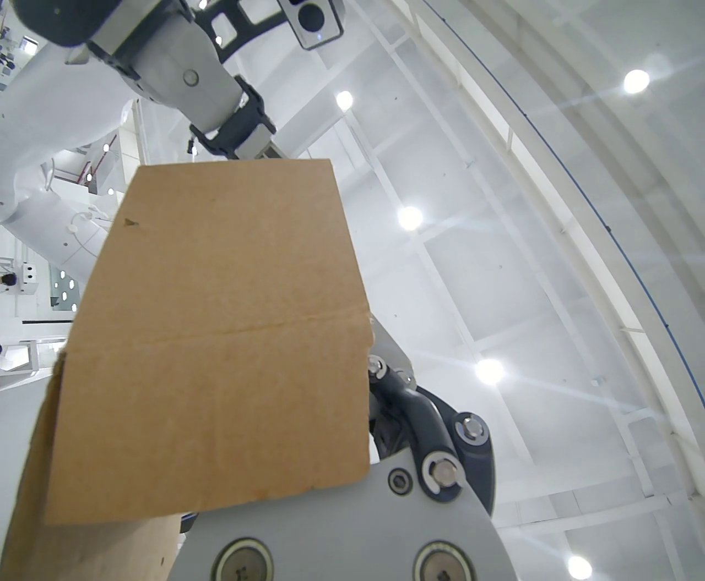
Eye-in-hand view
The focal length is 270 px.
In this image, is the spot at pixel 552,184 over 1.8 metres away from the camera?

Yes.

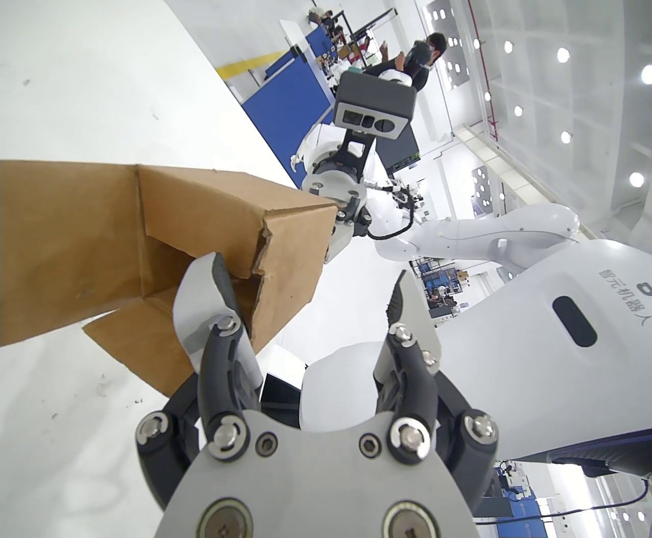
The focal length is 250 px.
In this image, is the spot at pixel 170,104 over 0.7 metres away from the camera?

No.

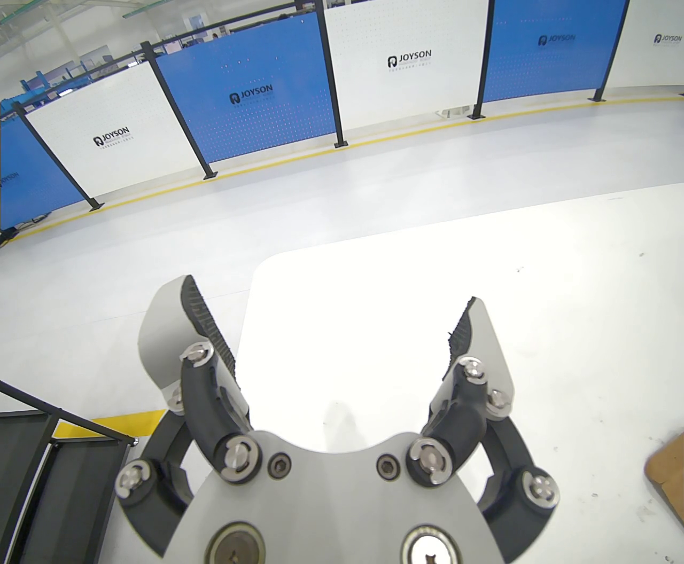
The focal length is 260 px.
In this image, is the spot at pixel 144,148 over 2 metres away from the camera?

Yes.

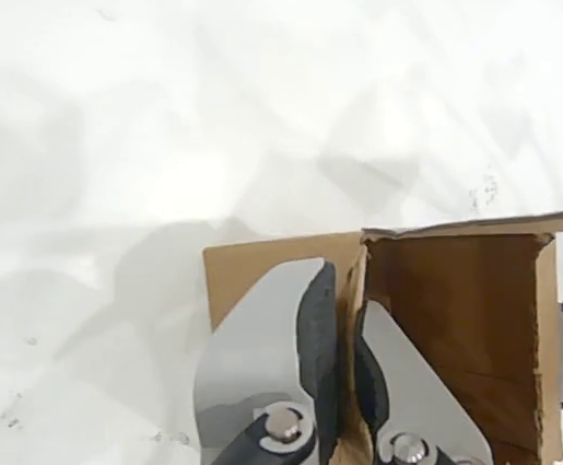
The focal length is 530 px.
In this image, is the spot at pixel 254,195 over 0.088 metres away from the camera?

Yes.

